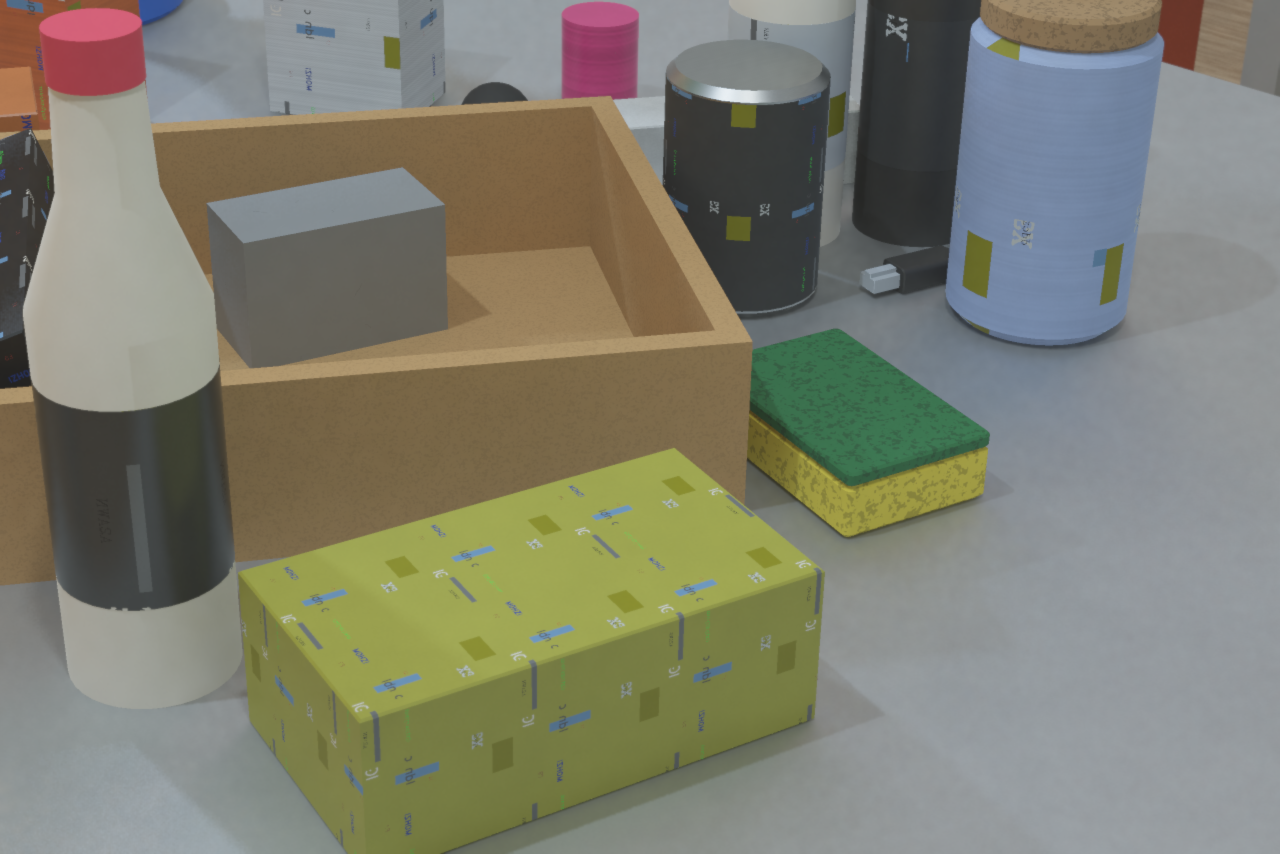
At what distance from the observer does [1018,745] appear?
2.465 feet

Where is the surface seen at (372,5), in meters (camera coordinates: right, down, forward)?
(-0.142, -0.223, 1.188)

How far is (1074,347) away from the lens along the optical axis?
1.009 m

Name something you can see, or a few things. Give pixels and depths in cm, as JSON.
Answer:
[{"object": "plug", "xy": [908, 271], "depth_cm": 104.7}, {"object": "cylinder", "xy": [599, 51], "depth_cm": 120.5}]

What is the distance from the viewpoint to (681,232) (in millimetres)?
928

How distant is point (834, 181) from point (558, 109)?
5.56 inches

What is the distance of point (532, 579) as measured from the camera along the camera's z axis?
72.3 centimetres

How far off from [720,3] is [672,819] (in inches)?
31.78

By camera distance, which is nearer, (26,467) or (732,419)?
(26,467)

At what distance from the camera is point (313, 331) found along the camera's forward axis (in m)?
0.972

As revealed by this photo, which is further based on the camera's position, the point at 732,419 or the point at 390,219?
the point at 390,219

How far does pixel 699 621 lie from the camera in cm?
71.1

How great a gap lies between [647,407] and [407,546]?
14.1 cm

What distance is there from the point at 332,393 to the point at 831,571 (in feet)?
0.648

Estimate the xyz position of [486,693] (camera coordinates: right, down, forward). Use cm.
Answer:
(-4.6, 8.0, 67.7)

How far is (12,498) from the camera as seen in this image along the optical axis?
2.646ft

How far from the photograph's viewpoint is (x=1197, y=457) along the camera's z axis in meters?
0.924

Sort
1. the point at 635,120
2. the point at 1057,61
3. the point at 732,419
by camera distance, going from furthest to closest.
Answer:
the point at 635,120
the point at 1057,61
the point at 732,419
